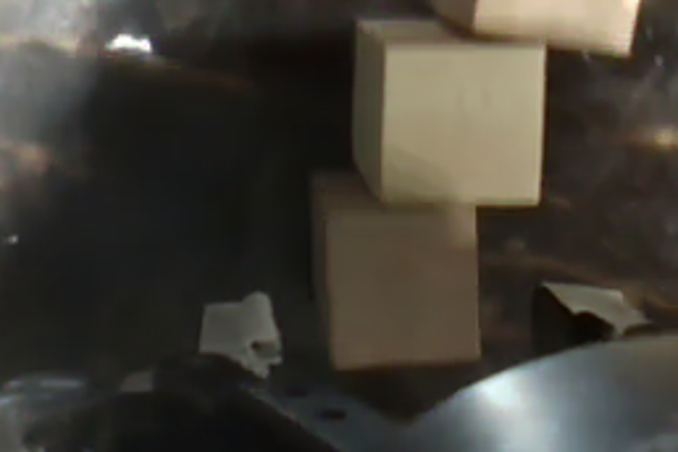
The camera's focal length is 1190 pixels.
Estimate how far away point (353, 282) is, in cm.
22.2
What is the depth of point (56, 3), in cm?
24.2
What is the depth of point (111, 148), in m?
0.25
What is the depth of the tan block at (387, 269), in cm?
22.3
